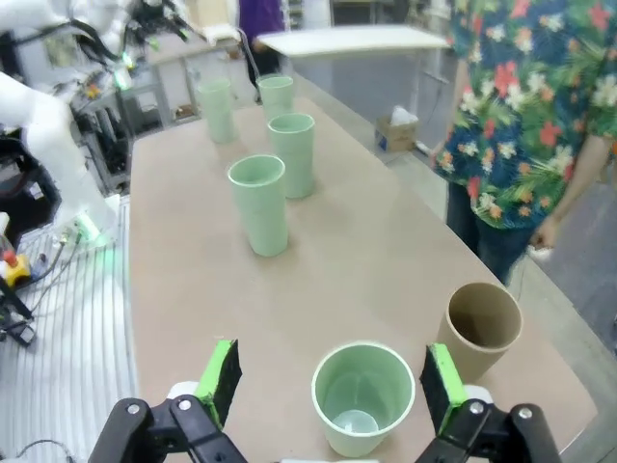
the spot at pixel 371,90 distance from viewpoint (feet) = 11.7
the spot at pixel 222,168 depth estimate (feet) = 2.7
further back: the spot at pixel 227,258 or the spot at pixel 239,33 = spot at pixel 239,33
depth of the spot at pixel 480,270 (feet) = 1.8
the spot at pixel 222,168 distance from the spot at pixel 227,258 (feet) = 1.0
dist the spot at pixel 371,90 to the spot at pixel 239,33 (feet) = 6.4
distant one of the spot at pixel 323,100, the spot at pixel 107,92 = spot at pixel 323,100
